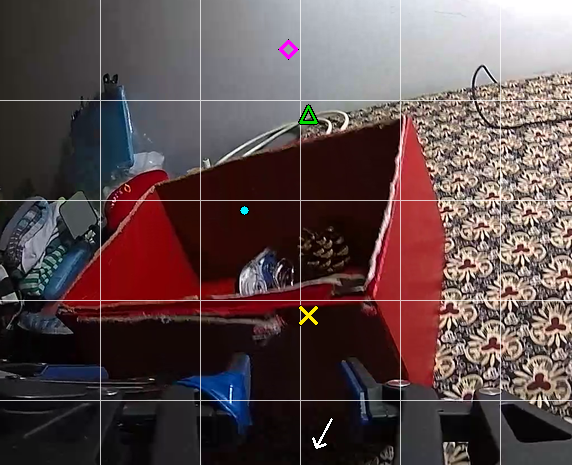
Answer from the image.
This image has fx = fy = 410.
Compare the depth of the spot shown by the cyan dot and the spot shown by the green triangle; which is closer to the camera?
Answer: spot shown by the cyan dot
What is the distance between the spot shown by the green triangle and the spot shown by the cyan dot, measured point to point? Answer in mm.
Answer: 391
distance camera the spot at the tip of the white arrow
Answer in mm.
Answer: 262
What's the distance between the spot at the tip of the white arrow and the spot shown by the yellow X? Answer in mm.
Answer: 127
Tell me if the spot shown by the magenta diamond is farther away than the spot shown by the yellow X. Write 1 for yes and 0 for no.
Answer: 1
